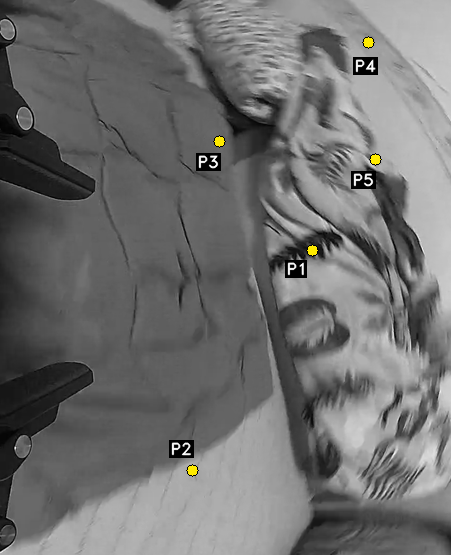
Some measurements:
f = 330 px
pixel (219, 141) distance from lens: 327 millimetres
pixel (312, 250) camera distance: 573 millimetres
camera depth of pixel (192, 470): 306 millimetres
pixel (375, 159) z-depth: 715 millimetres
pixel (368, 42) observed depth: 787 millimetres
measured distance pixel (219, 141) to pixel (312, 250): 310 millimetres
